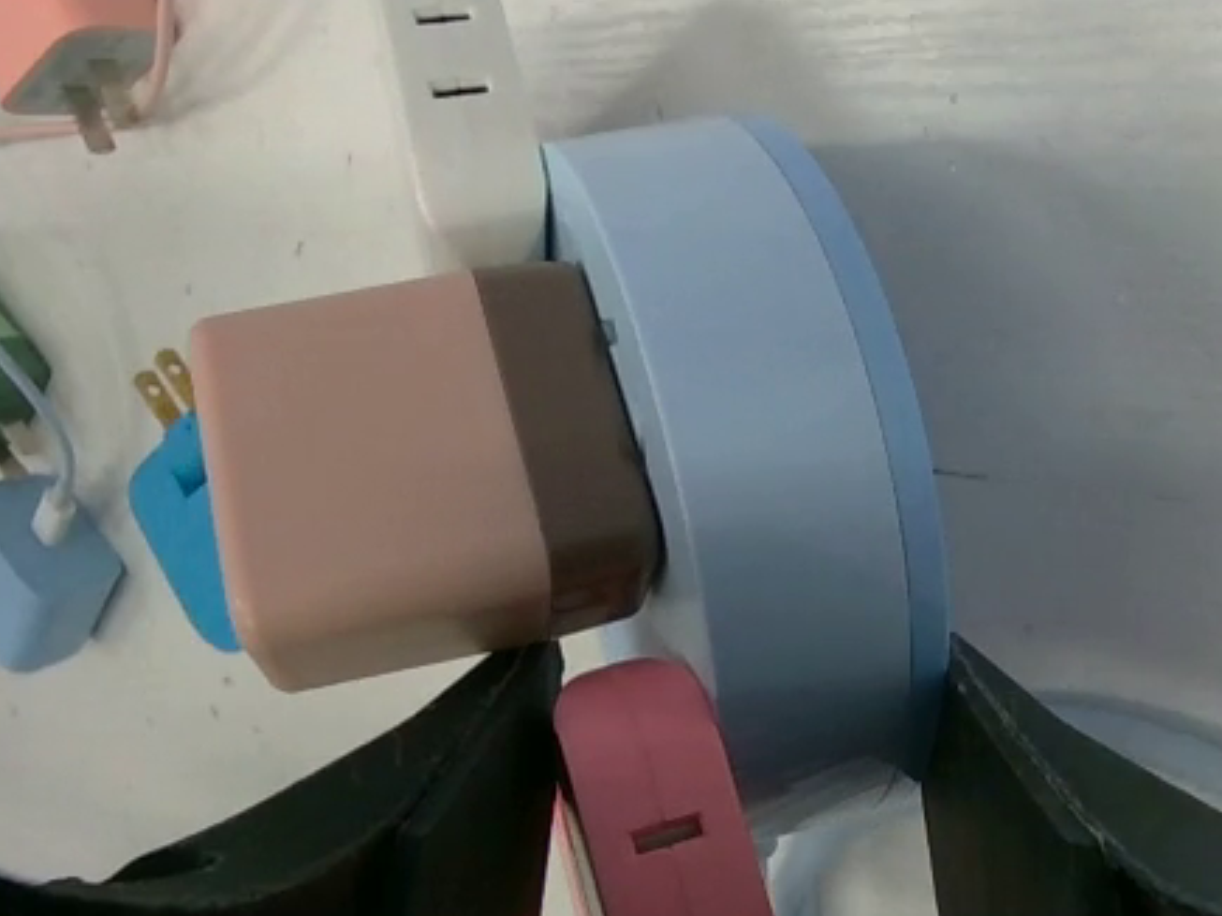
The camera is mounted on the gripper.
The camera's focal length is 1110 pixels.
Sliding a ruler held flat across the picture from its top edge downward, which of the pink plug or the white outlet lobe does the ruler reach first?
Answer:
the white outlet lobe
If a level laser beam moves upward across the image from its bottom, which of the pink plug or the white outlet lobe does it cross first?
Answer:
the pink plug
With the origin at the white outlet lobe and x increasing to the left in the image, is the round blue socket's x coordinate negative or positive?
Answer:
negative
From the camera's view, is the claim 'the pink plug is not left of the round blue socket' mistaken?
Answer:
yes
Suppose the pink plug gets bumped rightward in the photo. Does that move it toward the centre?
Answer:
yes
